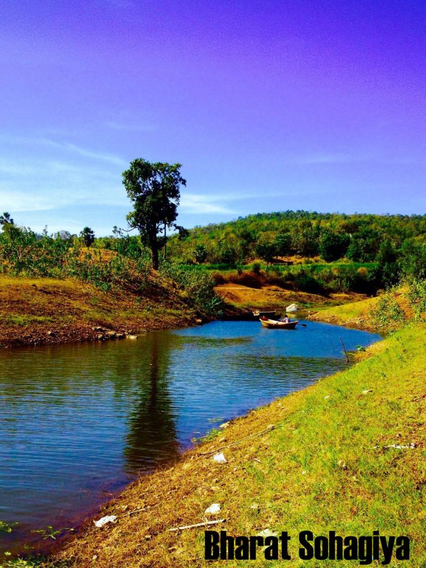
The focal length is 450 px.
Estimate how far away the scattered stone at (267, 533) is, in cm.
688.3
